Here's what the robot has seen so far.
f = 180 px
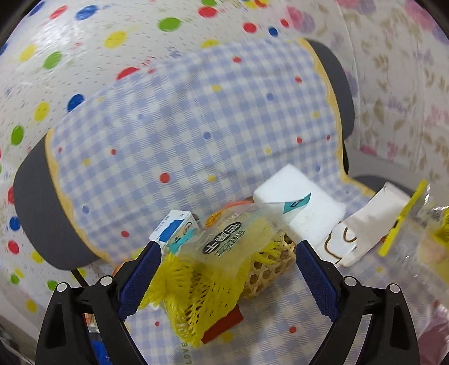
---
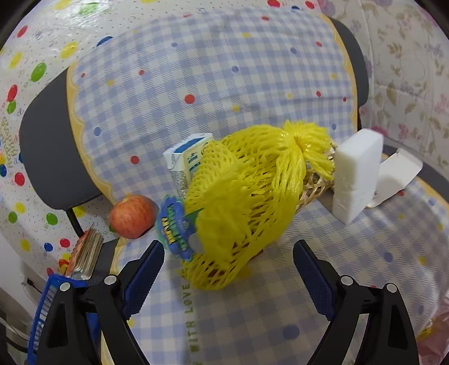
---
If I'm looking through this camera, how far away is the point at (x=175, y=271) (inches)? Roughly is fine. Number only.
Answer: 8
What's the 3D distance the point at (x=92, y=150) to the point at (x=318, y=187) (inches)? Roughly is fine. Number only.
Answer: 14
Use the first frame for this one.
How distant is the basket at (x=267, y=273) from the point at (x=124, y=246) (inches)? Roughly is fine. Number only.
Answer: 10
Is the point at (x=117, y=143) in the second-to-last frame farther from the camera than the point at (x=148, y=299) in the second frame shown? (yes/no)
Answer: yes
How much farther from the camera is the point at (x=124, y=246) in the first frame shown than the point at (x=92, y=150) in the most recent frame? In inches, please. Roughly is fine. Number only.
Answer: 2
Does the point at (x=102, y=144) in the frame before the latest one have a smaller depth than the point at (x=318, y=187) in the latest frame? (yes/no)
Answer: no
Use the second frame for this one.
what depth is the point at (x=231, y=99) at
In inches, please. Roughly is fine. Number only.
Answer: 10
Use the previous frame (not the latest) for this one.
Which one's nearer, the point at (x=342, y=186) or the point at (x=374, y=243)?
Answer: point at (x=374, y=243)
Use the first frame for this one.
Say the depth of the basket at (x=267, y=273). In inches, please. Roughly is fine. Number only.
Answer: 8
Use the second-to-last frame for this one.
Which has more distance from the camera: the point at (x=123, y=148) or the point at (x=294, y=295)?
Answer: point at (x=123, y=148)
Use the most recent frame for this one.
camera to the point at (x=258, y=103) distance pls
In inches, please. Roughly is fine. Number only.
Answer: 11
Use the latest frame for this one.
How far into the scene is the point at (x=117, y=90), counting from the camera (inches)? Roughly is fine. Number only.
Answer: 9
